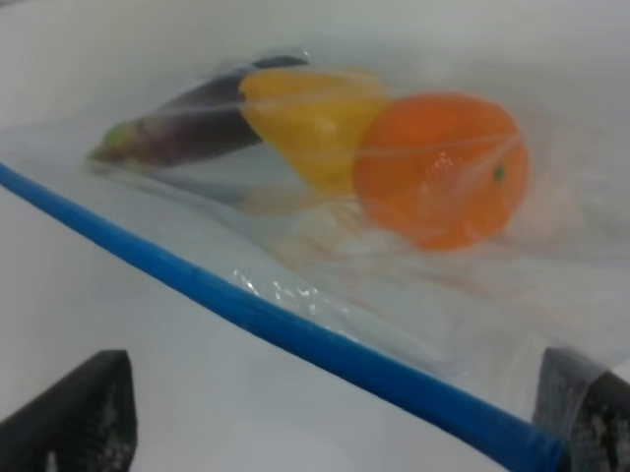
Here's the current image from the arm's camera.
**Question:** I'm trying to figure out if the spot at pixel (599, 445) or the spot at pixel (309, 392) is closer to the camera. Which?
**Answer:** the spot at pixel (599, 445)

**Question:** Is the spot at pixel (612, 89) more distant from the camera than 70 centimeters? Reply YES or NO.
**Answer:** NO

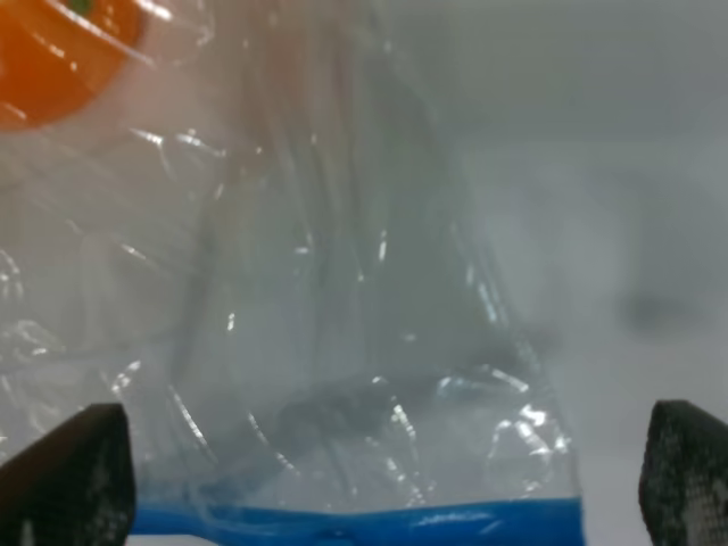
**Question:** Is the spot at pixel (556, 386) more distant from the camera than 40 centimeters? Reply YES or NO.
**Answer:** NO

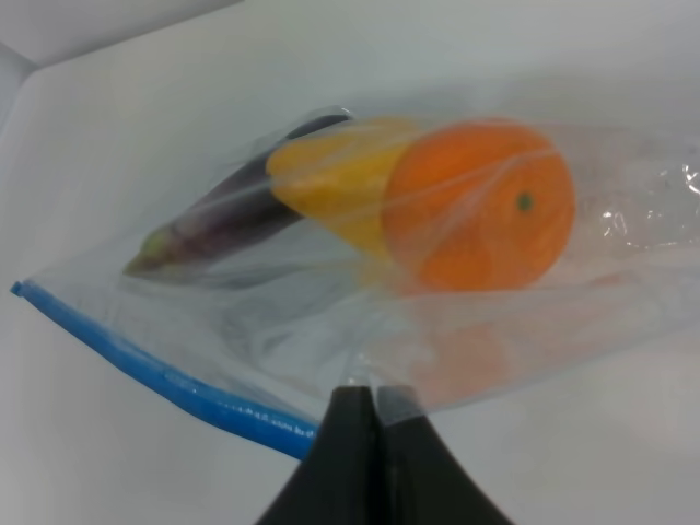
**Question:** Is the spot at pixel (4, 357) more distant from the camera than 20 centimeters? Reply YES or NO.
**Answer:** YES

